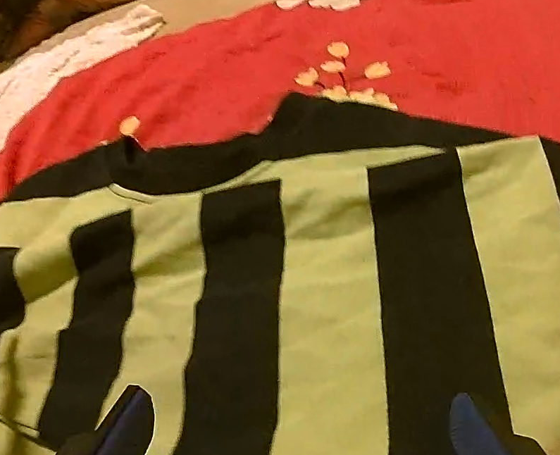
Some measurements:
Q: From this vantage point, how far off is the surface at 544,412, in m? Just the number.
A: 0.110
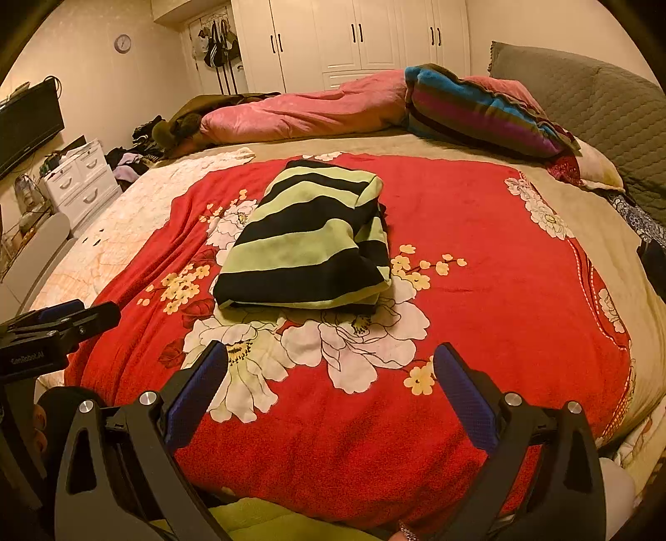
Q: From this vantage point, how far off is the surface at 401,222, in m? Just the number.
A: 0.391
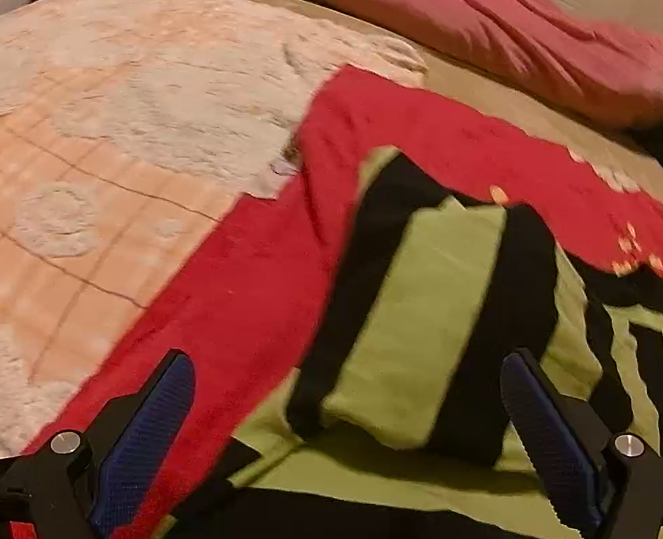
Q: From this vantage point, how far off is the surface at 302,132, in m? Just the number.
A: 0.303
